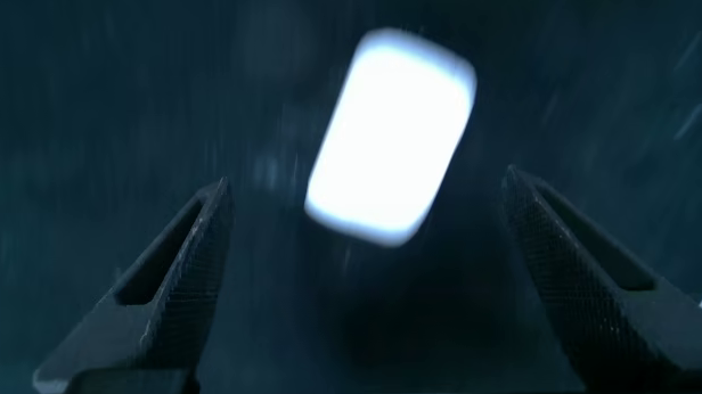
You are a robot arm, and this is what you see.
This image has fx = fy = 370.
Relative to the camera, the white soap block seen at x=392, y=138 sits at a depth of 17.6 centimeters.
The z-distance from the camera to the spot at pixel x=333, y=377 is 22.7 centimeters.
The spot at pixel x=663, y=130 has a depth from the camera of 20.3 centimeters.
